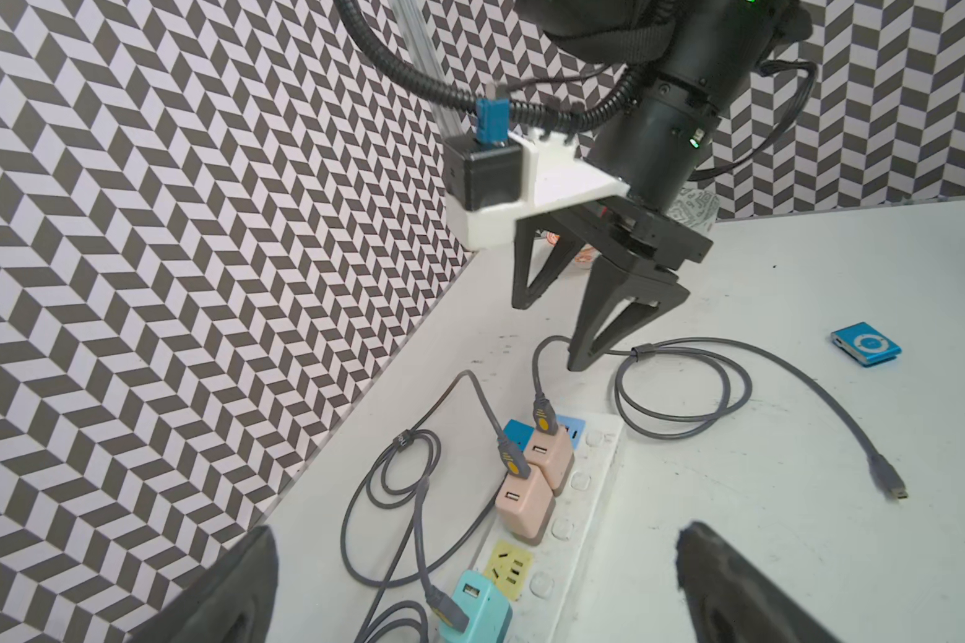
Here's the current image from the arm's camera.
Looking at the picture, what's the actual width of the plug at (527,494)? Answer in m. Tell me briefly.
=> I'd say 0.046 meters.
Camera distance of the white power strip at (547,587)? Answer in m. Tell me briefly.
=> It's 0.309 meters away.
So how far away from us is the plug at (527,494) in this picture? Answer in m. Tell me briefly.
=> Roughly 0.326 meters from the viewpoint.
